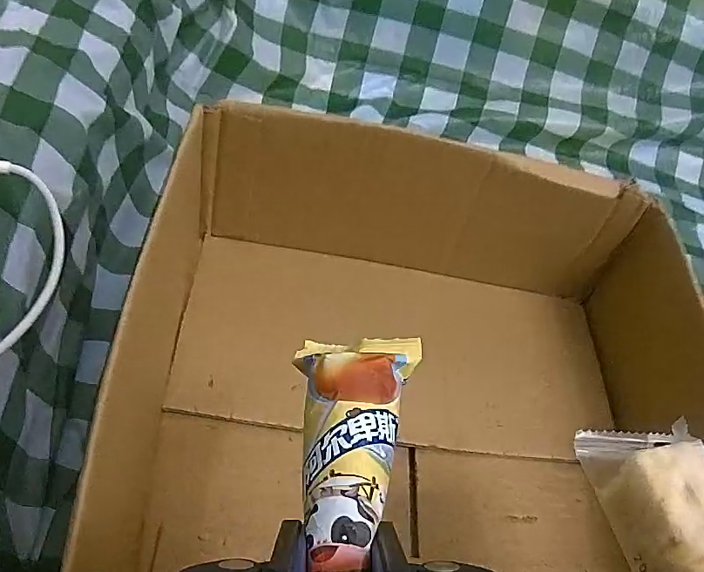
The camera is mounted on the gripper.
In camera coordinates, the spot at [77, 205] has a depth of 0.33 m.
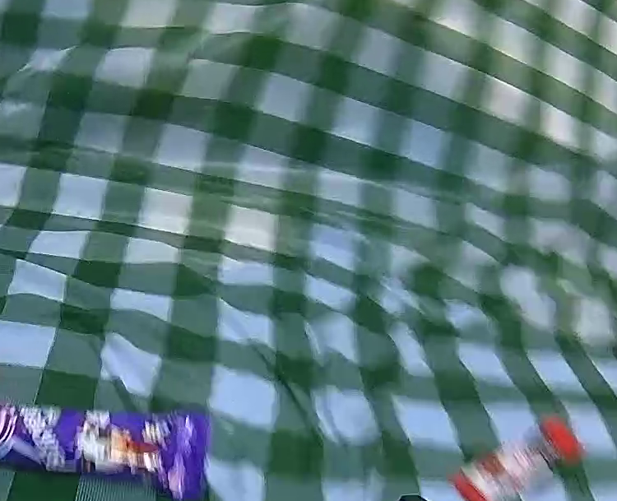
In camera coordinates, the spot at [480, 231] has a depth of 0.47 m.
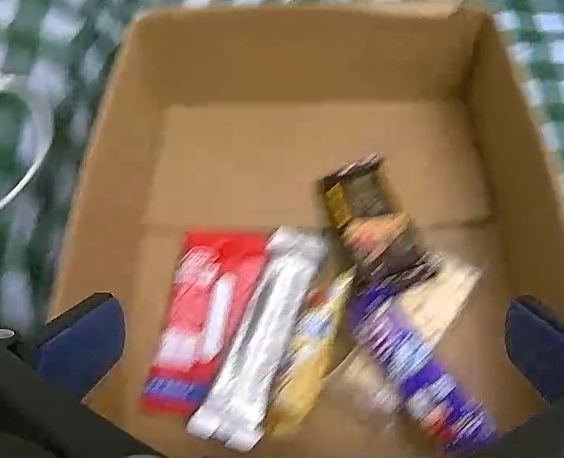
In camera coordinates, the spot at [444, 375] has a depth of 0.31 m.
